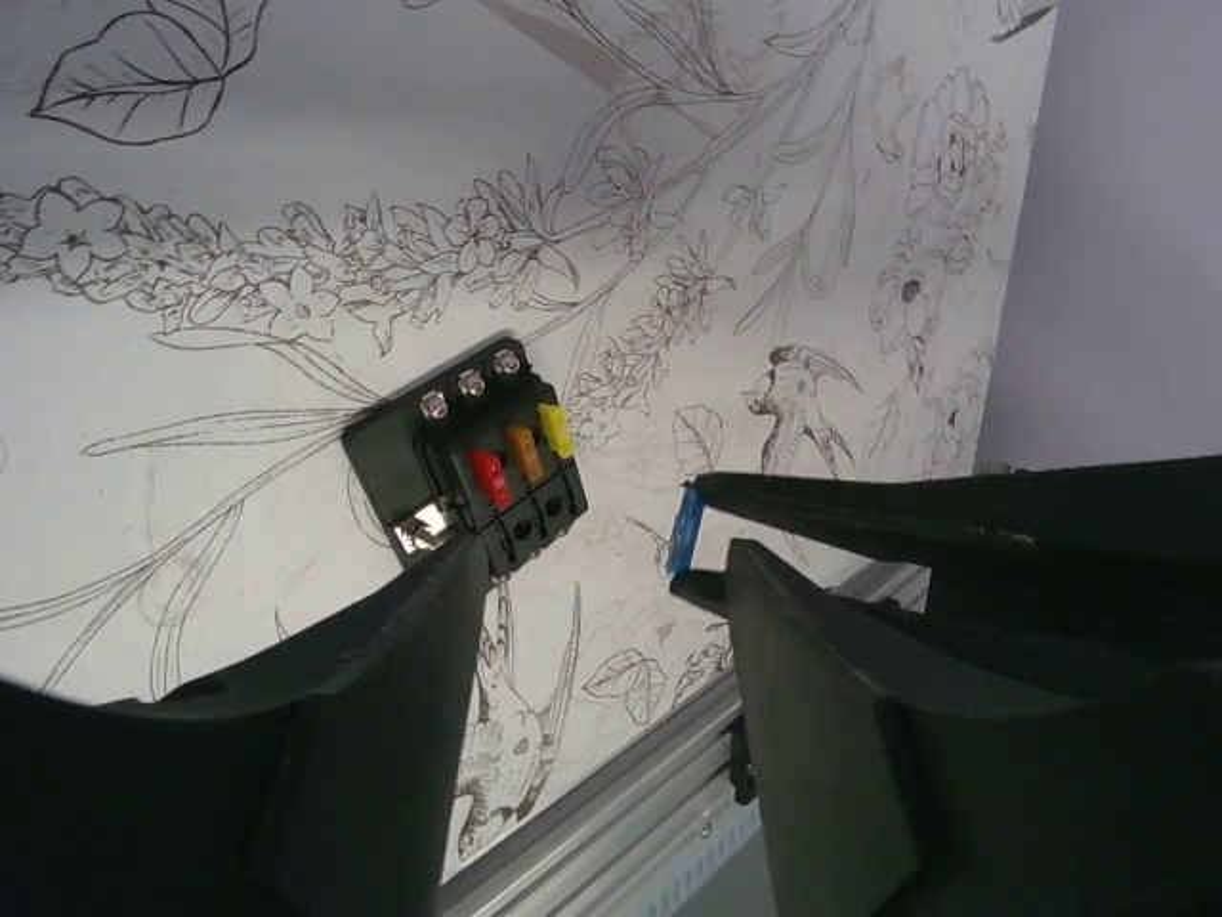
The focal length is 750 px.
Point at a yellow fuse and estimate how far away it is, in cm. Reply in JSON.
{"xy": [524, 453], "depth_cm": 24.3}
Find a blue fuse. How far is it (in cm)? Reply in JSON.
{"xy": [690, 516], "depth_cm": 16.6}
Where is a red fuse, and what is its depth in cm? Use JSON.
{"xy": [489, 472], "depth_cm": 23.5}
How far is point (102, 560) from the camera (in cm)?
19.2
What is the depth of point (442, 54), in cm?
21.8
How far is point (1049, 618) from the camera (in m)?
0.161
